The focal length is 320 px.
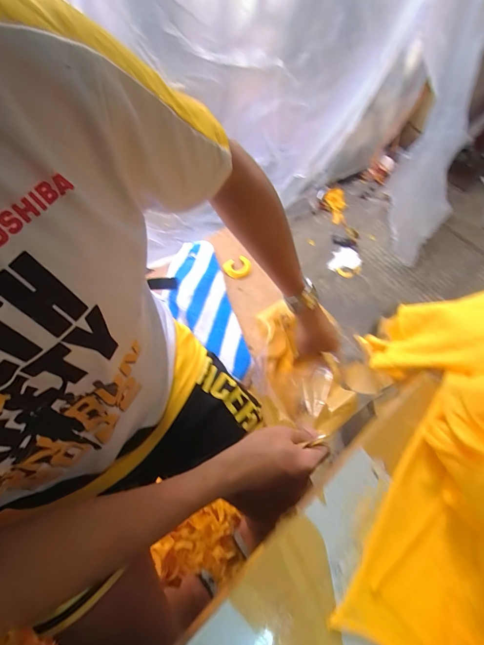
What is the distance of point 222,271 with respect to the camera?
2.113 feet

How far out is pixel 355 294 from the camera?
1147 mm

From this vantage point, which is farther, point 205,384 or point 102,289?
point 205,384

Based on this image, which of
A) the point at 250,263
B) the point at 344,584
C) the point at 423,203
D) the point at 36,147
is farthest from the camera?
the point at 423,203

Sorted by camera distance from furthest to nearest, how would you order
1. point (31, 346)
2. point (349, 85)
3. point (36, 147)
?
point (349, 85) > point (31, 346) > point (36, 147)

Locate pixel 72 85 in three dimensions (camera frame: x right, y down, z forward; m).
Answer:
(-0.084, -0.118, 0.159)

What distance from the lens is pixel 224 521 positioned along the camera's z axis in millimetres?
819

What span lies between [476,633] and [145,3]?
2.956 feet

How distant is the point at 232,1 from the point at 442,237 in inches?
42.33

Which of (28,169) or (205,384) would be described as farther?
(205,384)

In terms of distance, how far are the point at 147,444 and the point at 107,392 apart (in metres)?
0.16

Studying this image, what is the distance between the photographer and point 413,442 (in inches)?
11.32

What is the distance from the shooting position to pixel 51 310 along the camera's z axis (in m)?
0.18

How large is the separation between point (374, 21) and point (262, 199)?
0.73 metres

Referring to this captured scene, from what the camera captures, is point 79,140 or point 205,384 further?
point 205,384

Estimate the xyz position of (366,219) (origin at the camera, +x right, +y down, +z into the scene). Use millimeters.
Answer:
(519, -431, 1334)

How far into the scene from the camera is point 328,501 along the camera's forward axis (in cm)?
27.4

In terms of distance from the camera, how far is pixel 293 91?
72.1 centimetres

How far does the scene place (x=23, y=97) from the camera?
0.15 m

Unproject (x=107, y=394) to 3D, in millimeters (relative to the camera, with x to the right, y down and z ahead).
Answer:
(-112, 59, 264)

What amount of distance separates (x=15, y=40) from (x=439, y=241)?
1.44m

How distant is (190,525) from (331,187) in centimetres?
131.6

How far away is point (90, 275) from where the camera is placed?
199 mm
